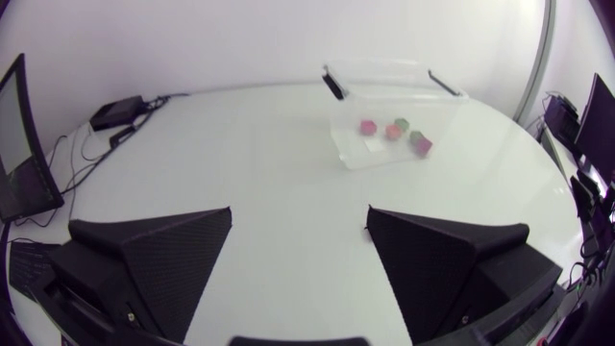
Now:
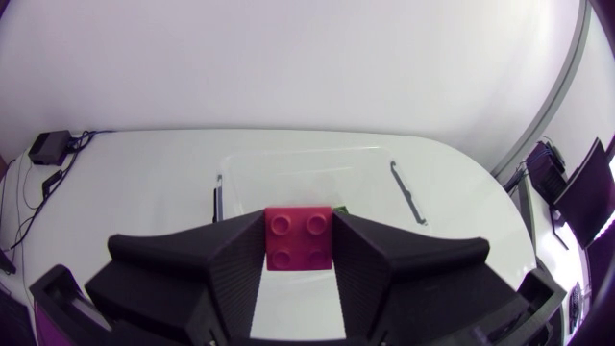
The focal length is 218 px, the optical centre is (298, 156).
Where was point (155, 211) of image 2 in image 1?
[250, 132]
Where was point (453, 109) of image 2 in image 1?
[468, 65]
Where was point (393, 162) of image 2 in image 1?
[430, 71]
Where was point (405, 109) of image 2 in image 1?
[431, 65]
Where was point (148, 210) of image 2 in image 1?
[243, 131]
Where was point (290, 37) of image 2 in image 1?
[344, 11]
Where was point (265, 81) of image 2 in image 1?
[329, 43]
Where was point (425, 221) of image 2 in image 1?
[461, 93]
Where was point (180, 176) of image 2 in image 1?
[268, 111]
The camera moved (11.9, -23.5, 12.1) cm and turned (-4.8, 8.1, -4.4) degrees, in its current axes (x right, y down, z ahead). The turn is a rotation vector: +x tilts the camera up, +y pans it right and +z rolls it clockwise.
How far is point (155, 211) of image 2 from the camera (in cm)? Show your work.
Same point in image 1: (250, 132)
Lens distortion: too large to triangulate
Estimated depth ≈ 38.4 cm
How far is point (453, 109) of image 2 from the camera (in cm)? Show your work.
Same point in image 1: (468, 65)
Lens distortion: too large to triangulate
Estimated depth ≈ 63.4 cm
